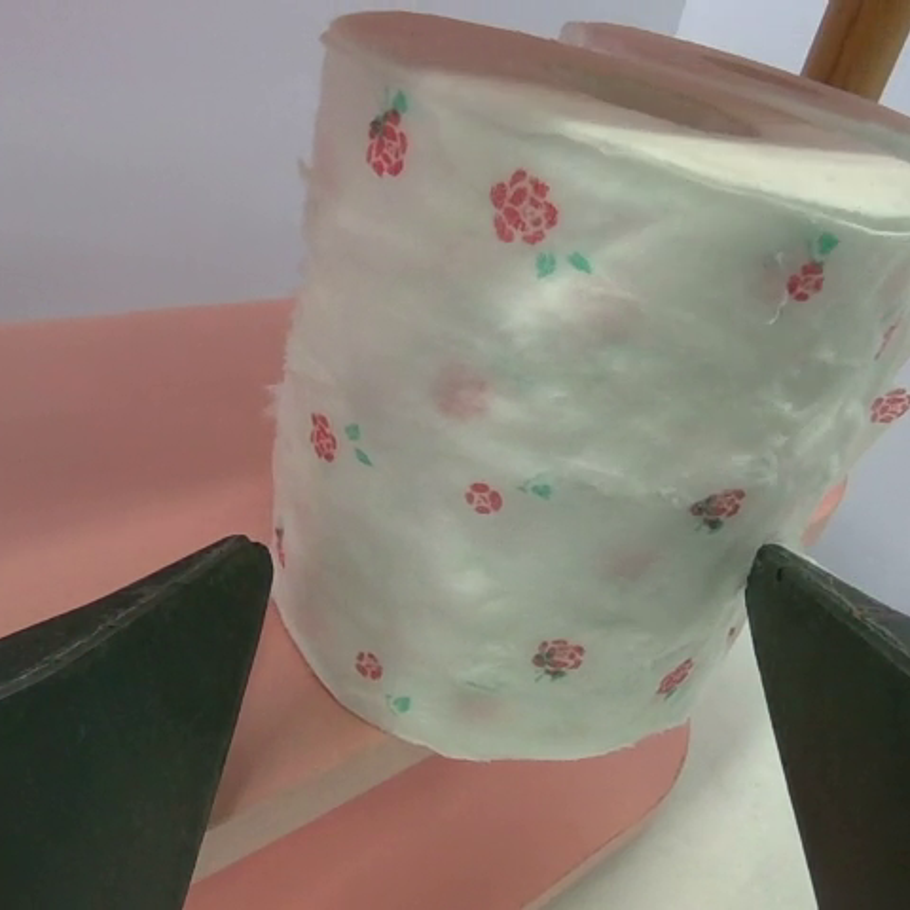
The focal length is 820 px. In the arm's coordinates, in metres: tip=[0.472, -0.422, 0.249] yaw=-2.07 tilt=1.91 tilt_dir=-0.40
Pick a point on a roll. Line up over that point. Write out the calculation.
Roll: at (609, 251)
Going straight down, the gripper lands at: (501, 558)
Error right in the image ≈ -0.002 m
Error up in the image ≈ -0.018 m (as if seen from straight overhead; perspective puts the point's pixel above the landing spot)
Image right, in the arm's axes = (cos(yaw), sin(yaw)) = (cos(-2.07), sin(-2.07)) = (-0.479, -0.878)
Image up, in the arm's axes = (-sin(yaw), cos(yaw)) = (0.878, -0.479)
Move = error right · image right + error up · image up = -0.002 · (-0.479, -0.878) + (-0.018) · (0.878, -0.479) = (-0.015, 0.010) m
New position = tip + move = (0.472, -0.422) + (-0.015, 0.010) = (0.457, -0.412) m
Distance to move = √((-0.015)² + 0.010²) = 0.018 m
Lined up already (within 0.02 m)? 0.018 < 0.02, so yes
